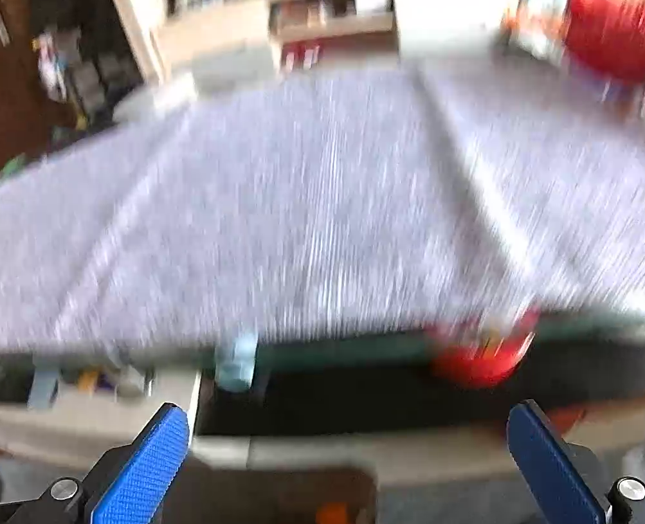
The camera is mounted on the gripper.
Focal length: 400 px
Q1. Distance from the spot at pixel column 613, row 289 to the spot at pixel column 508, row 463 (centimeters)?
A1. Approximately 32.6 centimeters

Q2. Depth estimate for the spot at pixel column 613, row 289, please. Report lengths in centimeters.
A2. Approximately 17.4 centimeters

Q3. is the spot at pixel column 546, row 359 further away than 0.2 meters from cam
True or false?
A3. True

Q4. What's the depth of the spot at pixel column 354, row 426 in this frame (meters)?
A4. Approximately 0.329 meters

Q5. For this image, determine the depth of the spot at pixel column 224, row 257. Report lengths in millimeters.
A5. Approximately 254 millimeters

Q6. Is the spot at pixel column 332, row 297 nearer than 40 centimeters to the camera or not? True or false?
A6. True

